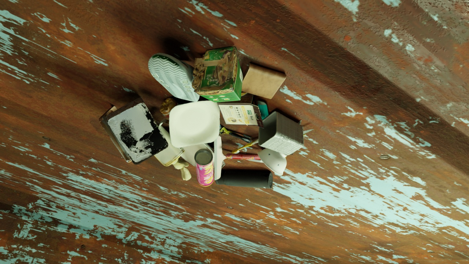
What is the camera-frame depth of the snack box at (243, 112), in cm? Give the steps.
Edges: (220, 110), (259, 110)
Actual span across the view ~ 11.7 cm
Span in pixels = 259 - 220 = 39 px
Focal length ~ 340 px
Depth = focal length * actual span / span in pixels = 340 * 11.7 / 39 = 102.0 cm
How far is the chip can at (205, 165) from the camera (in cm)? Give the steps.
Edges: (202, 148), (207, 186)
Actual span across the view ~ 14.9 cm
Span in pixels = sqrt((207 - 202)**2 + (186 - 148)**2) = 38 px
Depth = focal length * actual span / span in pixels = 340 * 14.9 / 38 = 133.3 cm
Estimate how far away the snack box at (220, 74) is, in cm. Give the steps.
Edges: (218, 48), (218, 102)
Actual span across the view ~ 13.9 cm
Span in pixels = 102 - 48 = 54 px
Depth = focal length * actual span / span in pixels = 340 * 13.9 / 54 = 87.5 cm
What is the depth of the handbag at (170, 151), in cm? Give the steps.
Edges: (158, 126), (181, 154)
Actual span across the view ~ 12.9 cm
Span in pixels = sqrt((181 - 158)**2 + (154 - 126)**2) = 36 px
Depth = focal length * actual span / span in pixels = 340 * 12.9 / 36 = 121.8 cm
